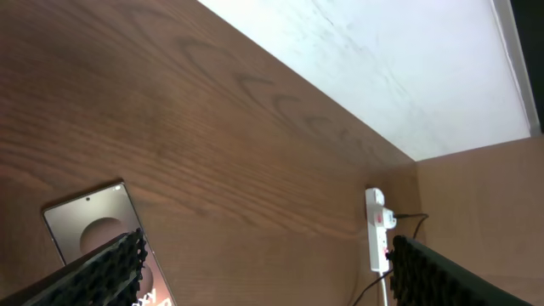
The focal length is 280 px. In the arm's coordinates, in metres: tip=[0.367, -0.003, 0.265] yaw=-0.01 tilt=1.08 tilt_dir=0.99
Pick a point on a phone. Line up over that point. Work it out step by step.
Phone: pixel (87, 220)
Where the gripper would land: (76, 256)
Error right in the picture ≈ 0.002 m
Error up in the picture ≈ 0.036 m
Picture right, in the arm's axes = (cos(yaw), sin(yaw)) = (cos(-0.01), sin(-0.01)) = (1.000, -0.010)
Picture up, in the arm's axes = (-sin(yaw), cos(yaw)) = (0.010, 1.000)
Move = error right × picture right + error up × picture up = 0.002 × (1.000, -0.010) + 0.036 × (0.010, 1.000) = (0.002, 0.036) m
New position = tip + move = (0.367, -0.003) + (0.002, 0.036) = (0.369, 0.033) m
Distance to move = √(0.002² + 0.036²) = 0.036 m
Already lined up (within 0.02 m)? 0.036 ≥ 0.02, so no
